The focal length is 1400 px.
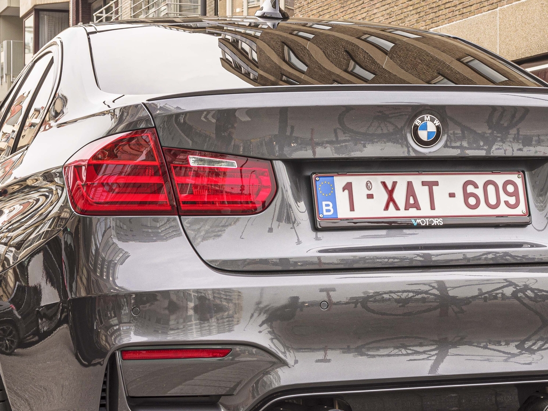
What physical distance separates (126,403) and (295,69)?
3.63 feet

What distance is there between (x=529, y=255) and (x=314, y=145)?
0.65 m

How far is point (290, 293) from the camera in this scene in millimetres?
3533

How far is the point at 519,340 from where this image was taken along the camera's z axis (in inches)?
145

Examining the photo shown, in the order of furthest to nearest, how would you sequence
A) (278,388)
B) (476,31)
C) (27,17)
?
(27,17), (476,31), (278,388)

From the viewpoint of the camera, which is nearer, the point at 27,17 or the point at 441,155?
the point at 441,155

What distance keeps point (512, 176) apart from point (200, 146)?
866 millimetres

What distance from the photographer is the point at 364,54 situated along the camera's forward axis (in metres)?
4.33

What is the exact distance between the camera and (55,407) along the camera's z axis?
3685mm

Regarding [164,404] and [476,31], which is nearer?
[164,404]

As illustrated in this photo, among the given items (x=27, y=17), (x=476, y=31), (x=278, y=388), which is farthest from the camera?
(x=27, y=17)

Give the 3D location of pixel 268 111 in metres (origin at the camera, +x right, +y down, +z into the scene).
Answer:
(-0.01, -0.25, 3.67)

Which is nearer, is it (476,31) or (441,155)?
(441,155)

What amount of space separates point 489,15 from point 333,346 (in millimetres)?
14677

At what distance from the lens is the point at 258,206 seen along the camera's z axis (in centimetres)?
359

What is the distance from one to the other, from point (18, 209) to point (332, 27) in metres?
1.35

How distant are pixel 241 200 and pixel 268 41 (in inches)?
40.1

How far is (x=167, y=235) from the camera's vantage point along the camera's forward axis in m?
3.57

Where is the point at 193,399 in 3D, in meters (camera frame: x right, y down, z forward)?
(-0.20, 0.49, 3.54)

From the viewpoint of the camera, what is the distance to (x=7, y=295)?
3988 millimetres

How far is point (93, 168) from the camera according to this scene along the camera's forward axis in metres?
3.66

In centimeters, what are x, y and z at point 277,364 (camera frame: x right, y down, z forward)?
(1, 40, 352)

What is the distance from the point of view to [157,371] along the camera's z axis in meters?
3.51
